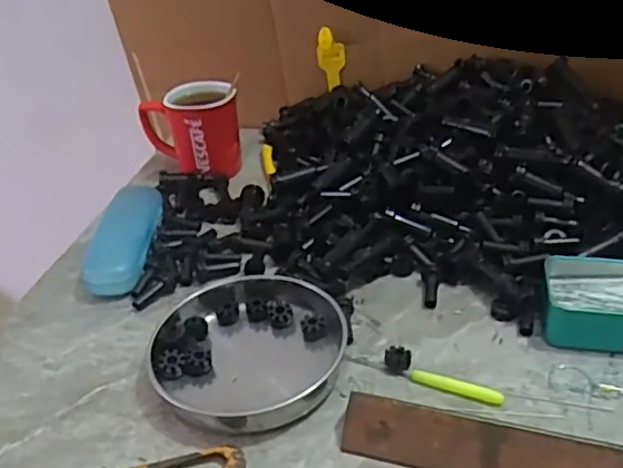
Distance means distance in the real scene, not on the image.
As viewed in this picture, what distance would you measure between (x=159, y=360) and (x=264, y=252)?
16.4 cm

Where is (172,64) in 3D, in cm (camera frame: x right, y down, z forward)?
(-18.2, -22.3, 86.0)

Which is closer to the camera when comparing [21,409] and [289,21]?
[21,409]

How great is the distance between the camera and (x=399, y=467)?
16.03 inches

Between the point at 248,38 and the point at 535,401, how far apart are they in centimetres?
55.6

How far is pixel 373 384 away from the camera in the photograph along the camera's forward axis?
18.27 inches

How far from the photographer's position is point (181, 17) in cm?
82.2

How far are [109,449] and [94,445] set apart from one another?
0.47 inches

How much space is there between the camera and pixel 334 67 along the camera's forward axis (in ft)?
2.602

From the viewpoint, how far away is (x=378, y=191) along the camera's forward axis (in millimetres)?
622

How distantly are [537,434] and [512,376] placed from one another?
7.9 centimetres

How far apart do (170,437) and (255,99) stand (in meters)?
0.496

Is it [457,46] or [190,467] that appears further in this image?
[457,46]

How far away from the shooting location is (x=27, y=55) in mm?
1862

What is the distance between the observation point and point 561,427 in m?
0.423

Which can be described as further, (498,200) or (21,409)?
(498,200)

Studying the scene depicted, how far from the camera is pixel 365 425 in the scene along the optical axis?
0.413 metres

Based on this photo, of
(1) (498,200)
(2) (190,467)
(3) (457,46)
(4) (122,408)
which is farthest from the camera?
(3) (457,46)

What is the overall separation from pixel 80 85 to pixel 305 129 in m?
1.469

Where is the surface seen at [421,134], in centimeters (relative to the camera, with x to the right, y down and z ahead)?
(11.3, -10.3, 67.6)

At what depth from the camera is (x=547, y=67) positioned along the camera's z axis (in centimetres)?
69.6

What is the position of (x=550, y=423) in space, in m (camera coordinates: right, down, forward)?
(0.156, 0.124, 0.426)

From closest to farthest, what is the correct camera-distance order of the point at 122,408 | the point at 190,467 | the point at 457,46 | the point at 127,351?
the point at 190,467
the point at 122,408
the point at 127,351
the point at 457,46
